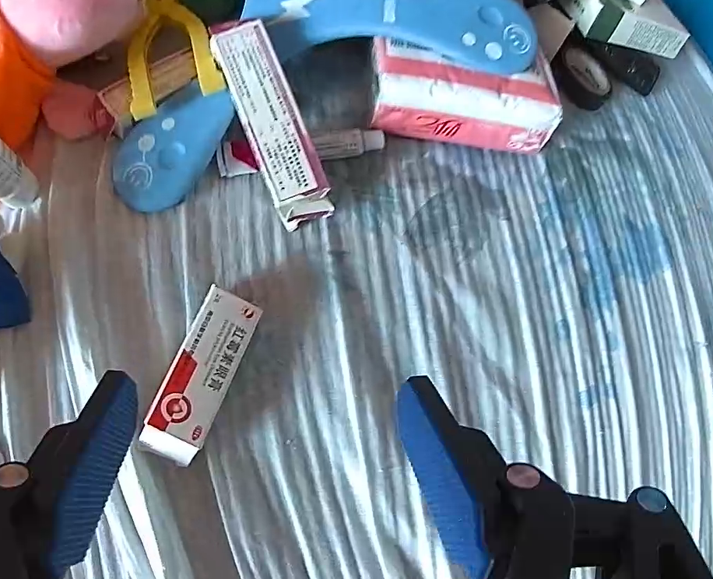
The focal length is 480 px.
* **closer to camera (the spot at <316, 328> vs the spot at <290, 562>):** the spot at <290, 562>
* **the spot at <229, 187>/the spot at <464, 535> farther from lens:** the spot at <229, 187>
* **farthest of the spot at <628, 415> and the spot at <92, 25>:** the spot at <628, 415>
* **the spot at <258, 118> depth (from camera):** 8.9 inches
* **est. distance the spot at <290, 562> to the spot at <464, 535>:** 5.7 inches
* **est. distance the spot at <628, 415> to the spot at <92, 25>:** 14.6 inches
